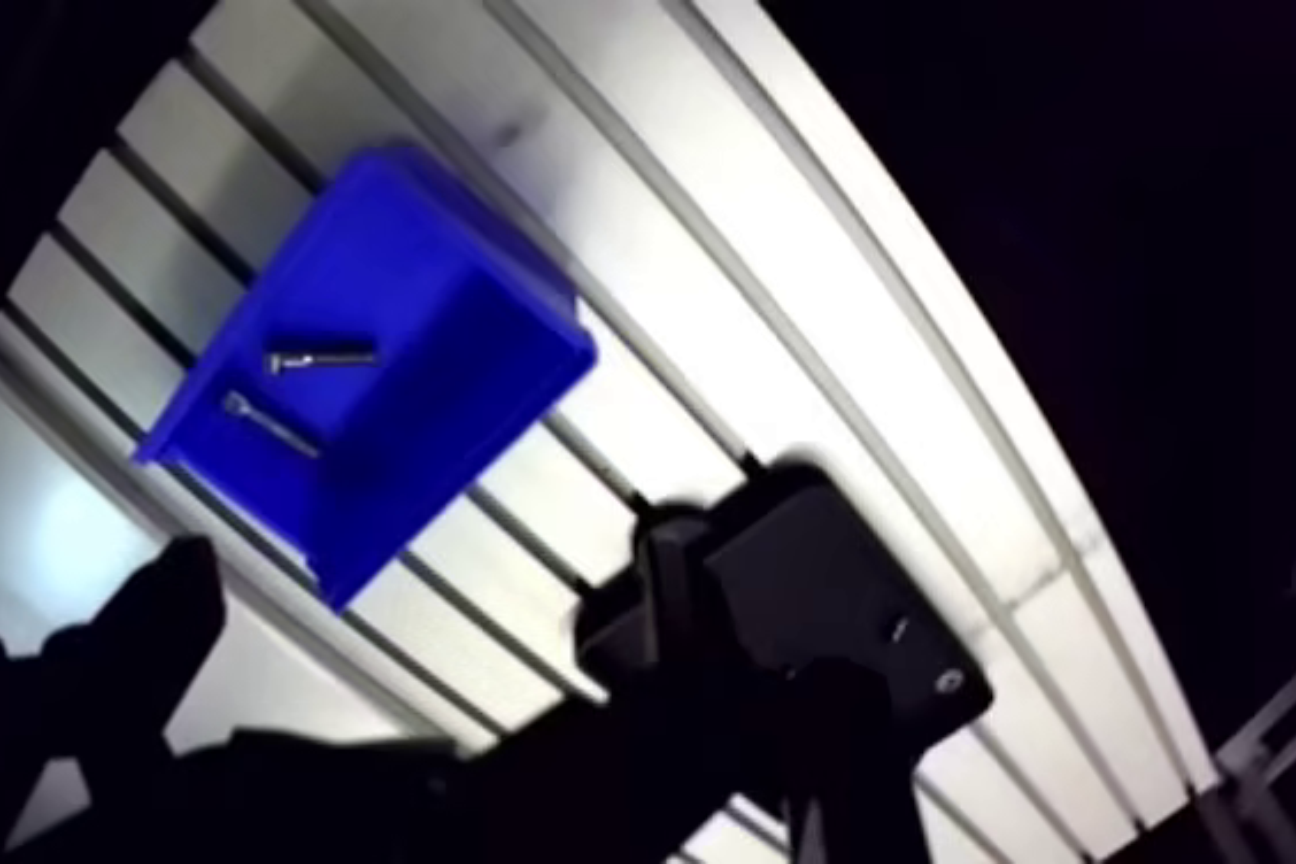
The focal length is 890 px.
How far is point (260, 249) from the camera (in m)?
0.338
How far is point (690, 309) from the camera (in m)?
0.353
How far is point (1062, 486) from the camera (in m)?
0.394
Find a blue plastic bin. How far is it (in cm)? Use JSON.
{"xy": [403, 272], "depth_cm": 34.1}
